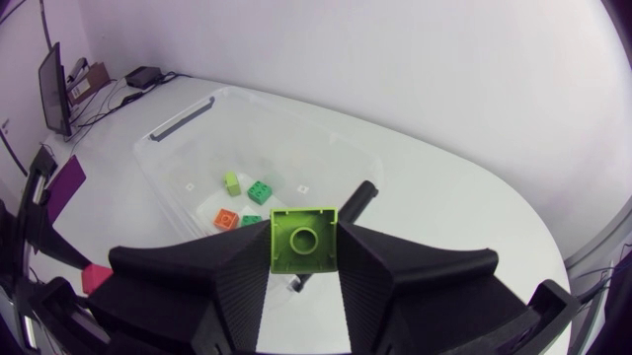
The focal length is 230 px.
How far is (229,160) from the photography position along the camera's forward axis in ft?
1.326

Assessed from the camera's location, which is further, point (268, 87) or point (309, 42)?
point (268, 87)

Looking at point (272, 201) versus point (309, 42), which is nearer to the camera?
point (272, 201)

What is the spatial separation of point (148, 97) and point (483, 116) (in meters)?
1.103

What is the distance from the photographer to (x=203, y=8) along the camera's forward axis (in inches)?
20.89

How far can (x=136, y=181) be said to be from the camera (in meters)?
0.423

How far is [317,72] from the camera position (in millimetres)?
545

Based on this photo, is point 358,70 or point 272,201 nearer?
point 272,201

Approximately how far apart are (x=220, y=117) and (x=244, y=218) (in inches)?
6.73

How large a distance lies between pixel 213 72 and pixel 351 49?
20.53 inches

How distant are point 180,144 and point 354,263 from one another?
331 mm

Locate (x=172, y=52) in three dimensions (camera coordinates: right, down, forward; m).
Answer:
(-0.577, -0.487, 0.746)

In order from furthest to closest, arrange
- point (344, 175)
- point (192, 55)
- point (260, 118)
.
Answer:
point (192, 55) > point (260, 118) > point (344, 175)

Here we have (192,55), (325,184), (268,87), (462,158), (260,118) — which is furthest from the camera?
(192,55)

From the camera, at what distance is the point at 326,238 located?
0.099 meters

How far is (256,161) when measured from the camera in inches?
14.89

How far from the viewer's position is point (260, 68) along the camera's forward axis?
2.033 feet

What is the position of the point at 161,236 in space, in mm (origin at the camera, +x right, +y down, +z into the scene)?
(-269, 130, 338)

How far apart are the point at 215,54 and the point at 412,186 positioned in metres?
0.715

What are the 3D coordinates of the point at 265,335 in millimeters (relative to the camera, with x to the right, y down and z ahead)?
(-58, 235, 242)

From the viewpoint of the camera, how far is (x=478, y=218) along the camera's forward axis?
35.6 centimetres

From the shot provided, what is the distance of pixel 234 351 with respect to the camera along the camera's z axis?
1.82 inches

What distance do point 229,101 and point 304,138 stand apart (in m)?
0.154
